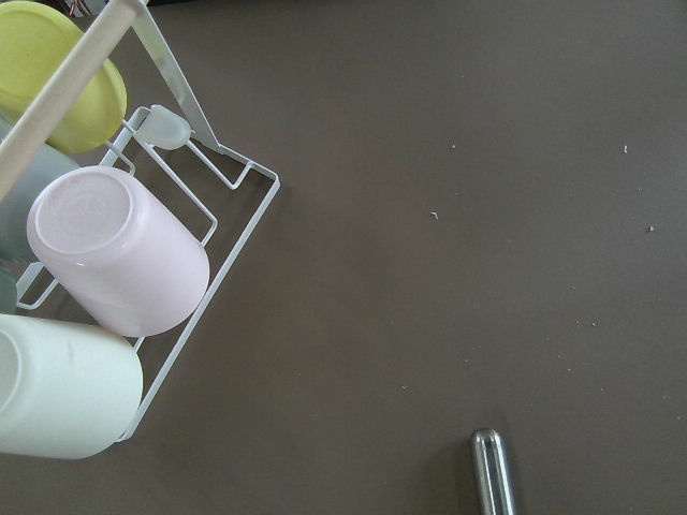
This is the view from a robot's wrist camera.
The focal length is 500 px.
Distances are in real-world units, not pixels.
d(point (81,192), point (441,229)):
0.263 m
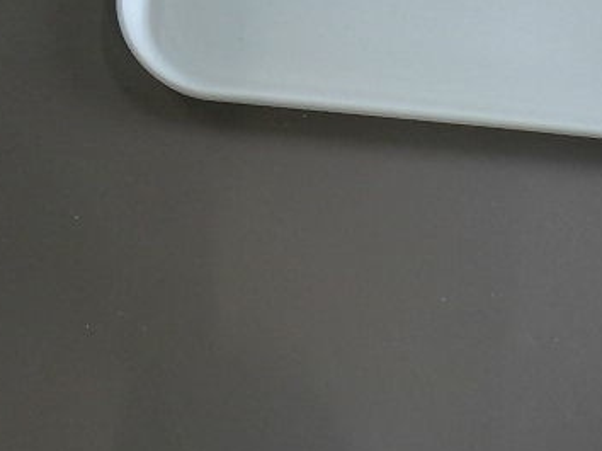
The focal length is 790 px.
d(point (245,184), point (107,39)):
0.073 m
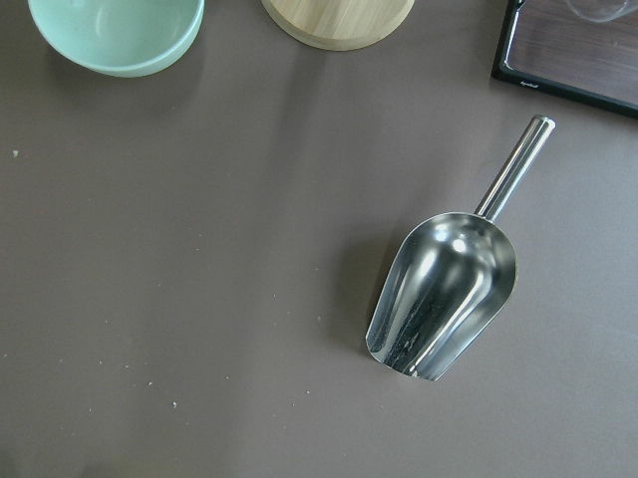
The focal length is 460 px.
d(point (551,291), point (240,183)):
0.292 m
